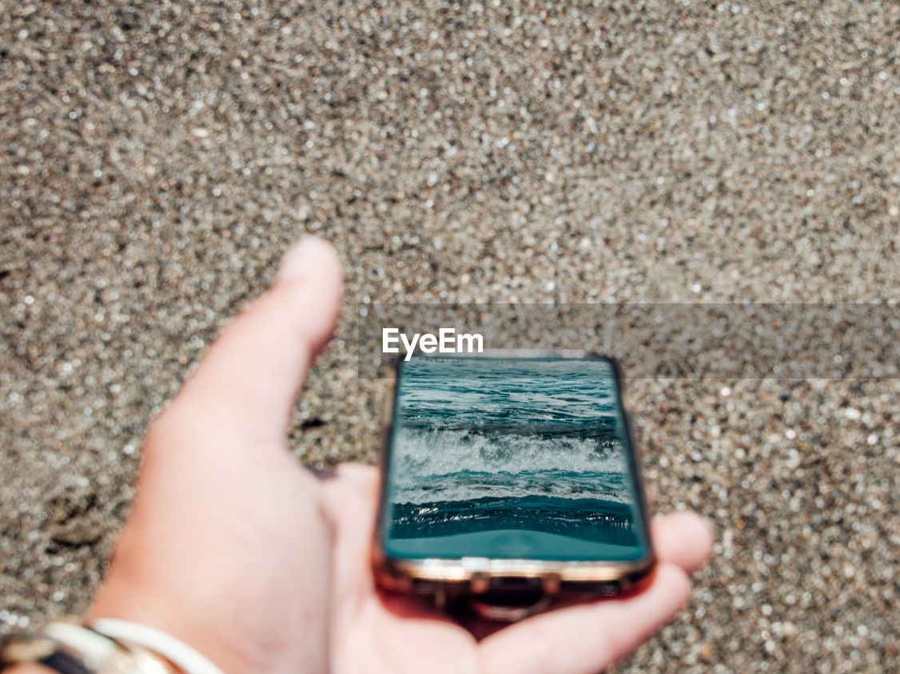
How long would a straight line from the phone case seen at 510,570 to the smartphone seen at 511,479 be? 4.0 centimeters
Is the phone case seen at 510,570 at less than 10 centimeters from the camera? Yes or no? No
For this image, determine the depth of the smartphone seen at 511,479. 29.7 centimeters
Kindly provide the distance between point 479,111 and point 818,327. 16.4 centimeters
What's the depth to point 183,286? 38.8 centimeters
